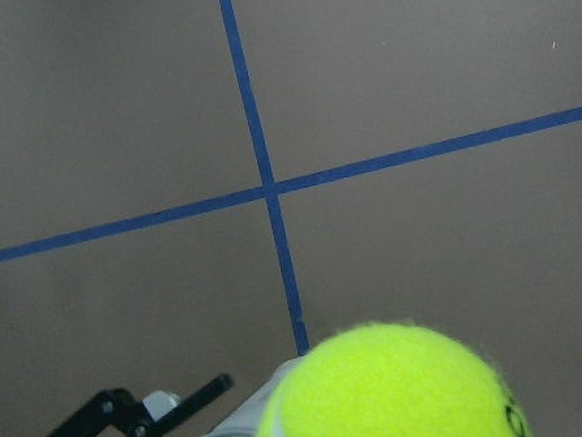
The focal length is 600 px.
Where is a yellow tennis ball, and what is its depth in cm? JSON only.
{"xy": [388, 397], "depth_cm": 14.7}
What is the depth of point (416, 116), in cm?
46.7
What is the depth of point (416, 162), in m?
0.464
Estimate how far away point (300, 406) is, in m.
0.150
